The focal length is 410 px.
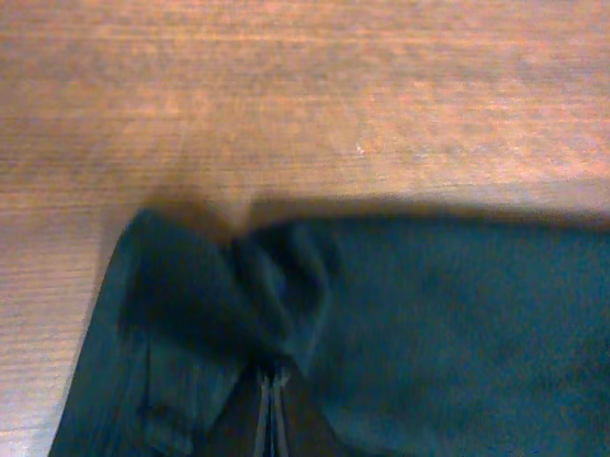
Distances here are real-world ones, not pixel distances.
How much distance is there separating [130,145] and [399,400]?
0.440 ft

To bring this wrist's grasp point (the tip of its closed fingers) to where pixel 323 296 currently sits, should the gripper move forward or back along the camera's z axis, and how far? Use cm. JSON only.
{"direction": "forward", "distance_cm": 5.2}

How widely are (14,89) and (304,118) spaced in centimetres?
9.5

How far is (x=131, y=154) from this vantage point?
0.135m

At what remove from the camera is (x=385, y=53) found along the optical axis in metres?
0.147

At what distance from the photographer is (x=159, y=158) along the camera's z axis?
0.448 feet

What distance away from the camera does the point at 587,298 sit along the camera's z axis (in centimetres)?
16.8

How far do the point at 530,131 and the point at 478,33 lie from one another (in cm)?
4.1

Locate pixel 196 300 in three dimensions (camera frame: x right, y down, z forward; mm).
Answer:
(-37, 25, 139)

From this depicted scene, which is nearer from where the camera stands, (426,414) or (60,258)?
(60,258)

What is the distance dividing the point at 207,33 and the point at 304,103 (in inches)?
1.56

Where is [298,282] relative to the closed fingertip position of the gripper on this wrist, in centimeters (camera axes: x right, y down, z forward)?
(0.5, -1.5, 5.0)

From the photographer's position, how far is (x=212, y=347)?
0.143 meters

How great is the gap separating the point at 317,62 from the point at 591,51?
0.343 ft

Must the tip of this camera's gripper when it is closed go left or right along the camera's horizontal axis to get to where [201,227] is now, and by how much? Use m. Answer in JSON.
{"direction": "left", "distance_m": 0.028}

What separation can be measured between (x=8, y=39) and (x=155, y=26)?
4.7 centimetres

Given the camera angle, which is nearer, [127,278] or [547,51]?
[127,278]

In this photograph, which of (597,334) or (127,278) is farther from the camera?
(597,334)

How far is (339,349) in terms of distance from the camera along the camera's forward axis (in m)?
0.151

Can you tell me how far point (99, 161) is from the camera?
0.133 metres

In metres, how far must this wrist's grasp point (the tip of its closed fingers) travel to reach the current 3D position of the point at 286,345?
0.052

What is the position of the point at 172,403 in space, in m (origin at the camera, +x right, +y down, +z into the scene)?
(-0.047, 0.062, 0.142)

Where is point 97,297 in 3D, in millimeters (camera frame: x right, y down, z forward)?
(-72, 24, 138)

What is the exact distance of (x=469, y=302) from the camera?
159mm

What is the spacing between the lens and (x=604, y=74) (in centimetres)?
16.3
